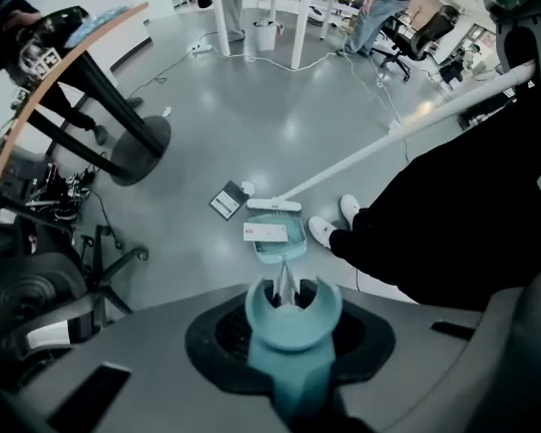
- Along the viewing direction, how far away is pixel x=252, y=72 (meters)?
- 0.97 m
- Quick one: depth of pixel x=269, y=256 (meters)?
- 0.70 m
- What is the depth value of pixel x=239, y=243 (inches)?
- 30 in
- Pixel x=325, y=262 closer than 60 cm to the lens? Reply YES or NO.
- NO
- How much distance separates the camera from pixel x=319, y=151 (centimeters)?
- 84 cm
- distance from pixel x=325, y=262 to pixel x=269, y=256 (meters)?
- 0.29 m
